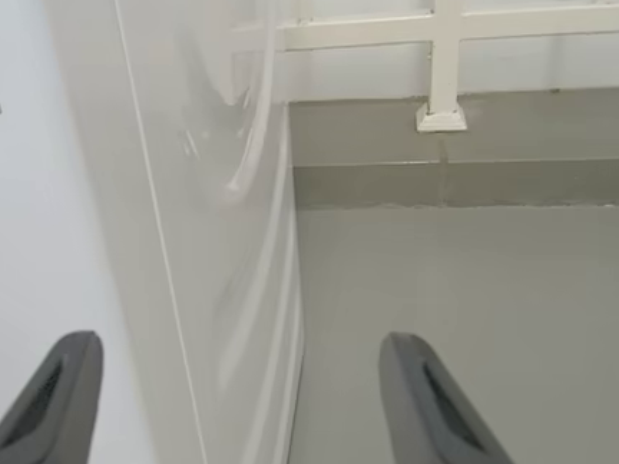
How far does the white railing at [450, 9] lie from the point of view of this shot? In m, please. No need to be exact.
Maybe 0.96 metres.
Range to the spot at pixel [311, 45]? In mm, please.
Roughly 1002 millimetres from the viewpoint.
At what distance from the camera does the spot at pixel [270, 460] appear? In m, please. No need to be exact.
Close to 0.52 metres.
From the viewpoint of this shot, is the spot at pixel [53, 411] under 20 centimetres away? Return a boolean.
true
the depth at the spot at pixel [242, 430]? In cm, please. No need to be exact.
Depth: 42 centimetres.
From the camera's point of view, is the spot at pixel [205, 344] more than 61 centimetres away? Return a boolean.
false
